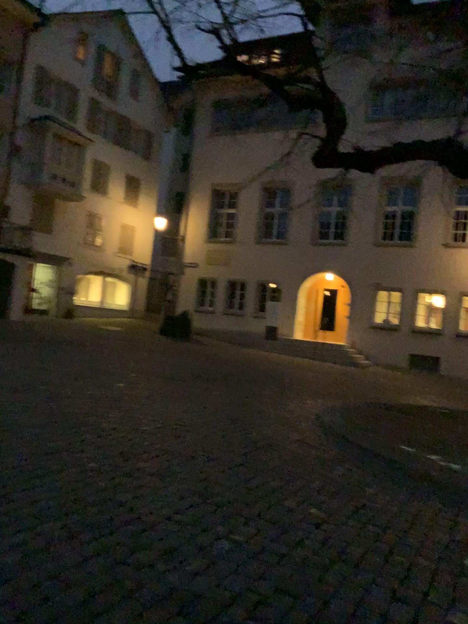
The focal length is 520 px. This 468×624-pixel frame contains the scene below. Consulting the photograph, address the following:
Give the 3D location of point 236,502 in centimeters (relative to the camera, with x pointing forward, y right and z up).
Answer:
(350, 2, -133)

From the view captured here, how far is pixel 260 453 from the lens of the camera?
478 centimetres

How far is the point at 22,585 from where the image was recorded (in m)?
2.26

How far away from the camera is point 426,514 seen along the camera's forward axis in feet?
11.9

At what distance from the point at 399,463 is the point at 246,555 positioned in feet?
8.66

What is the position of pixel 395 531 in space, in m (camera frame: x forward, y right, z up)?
(3.27, 1.02, -1.42)

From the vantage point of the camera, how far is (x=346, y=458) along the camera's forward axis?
4930 millimetres

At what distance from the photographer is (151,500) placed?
3363 millimetres

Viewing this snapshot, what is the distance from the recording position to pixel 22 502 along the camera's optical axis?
312cm

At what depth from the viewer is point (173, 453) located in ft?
14.6

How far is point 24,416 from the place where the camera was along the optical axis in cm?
497

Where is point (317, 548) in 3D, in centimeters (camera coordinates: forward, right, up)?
(292, 47, -137)

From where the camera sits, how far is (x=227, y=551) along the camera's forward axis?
2773 millimetres

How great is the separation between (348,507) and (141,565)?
168 centimetres
